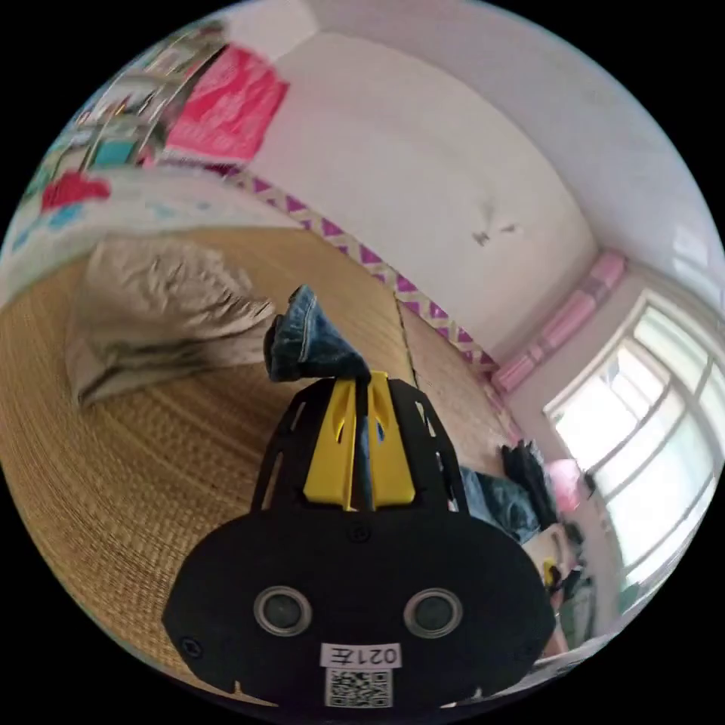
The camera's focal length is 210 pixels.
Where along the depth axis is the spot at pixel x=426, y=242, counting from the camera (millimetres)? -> 2207
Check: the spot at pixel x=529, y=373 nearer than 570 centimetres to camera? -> yep
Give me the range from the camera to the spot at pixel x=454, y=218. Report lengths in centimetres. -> 201.4
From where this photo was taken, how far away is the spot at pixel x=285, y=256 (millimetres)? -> 1119
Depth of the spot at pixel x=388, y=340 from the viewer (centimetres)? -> 118.3
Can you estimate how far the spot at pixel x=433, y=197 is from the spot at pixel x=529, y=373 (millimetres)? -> 2645
